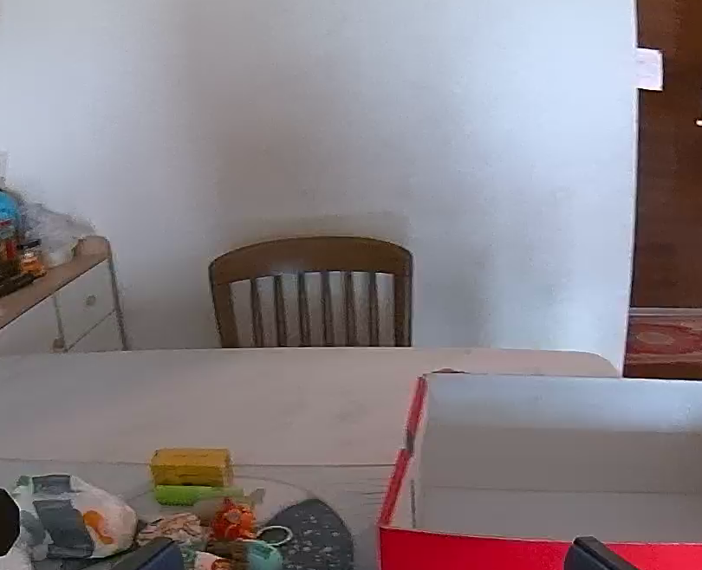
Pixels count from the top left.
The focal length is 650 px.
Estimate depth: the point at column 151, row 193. About 59.8 in.
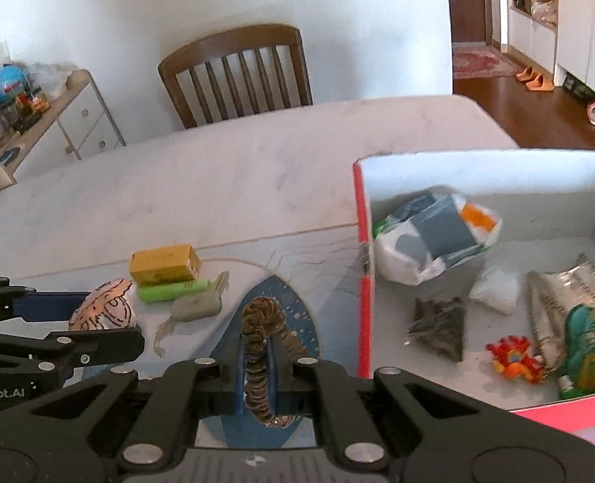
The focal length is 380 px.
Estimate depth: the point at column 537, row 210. About 12.5 in.
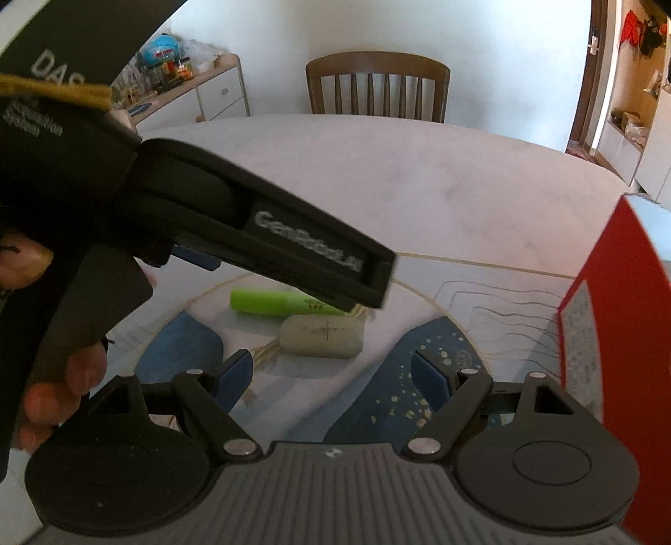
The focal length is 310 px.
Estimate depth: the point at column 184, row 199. About 2.5 in.
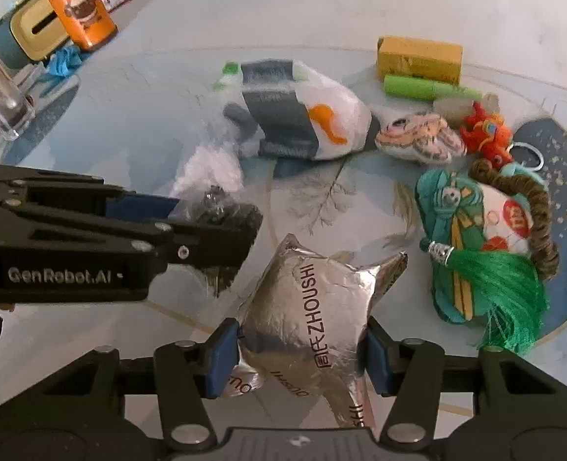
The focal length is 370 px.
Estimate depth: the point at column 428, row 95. About 10.1 in.
